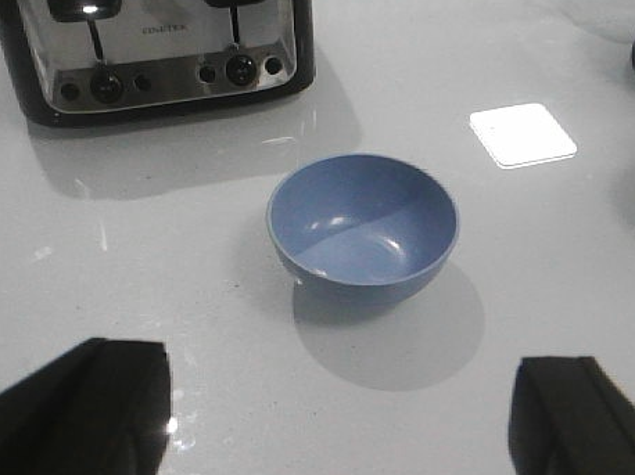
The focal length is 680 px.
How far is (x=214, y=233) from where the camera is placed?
542 mm

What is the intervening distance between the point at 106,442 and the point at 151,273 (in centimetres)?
43.5

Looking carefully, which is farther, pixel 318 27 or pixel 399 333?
pixel 318 27

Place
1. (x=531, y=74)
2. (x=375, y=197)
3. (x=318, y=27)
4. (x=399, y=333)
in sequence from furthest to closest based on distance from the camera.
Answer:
(x=318, y=27), (x=531, y=74), (x=375, y=197), (x=399, y=333)

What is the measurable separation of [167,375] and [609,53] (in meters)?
0.747

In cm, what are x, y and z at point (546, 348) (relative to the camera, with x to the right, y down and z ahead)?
(15.7, 7.6, 45.8)

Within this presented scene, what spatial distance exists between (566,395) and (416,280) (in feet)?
1.121

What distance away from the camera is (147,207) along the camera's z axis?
0.564 m

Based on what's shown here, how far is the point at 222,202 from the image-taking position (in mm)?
568

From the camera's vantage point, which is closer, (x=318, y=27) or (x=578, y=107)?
(x=578, y=107)

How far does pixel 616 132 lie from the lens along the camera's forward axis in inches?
24.91

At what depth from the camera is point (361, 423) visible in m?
0.421

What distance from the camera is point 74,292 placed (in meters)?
0.499

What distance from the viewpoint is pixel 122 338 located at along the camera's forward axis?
0.471m

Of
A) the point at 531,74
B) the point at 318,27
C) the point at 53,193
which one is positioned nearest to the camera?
the point at 53,193

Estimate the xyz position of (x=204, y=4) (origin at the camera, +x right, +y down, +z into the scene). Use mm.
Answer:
(-94, -195, 578)

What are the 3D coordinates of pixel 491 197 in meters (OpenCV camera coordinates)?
(0.148, -0.034, 0.570)

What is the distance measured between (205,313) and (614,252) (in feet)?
1.035

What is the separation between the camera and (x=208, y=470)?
40.1cm

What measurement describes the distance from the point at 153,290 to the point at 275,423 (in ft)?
0.470

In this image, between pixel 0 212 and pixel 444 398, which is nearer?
pixel 444 398

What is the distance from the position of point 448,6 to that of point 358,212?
0.401 m

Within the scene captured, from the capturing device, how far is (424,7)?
2.669 ft
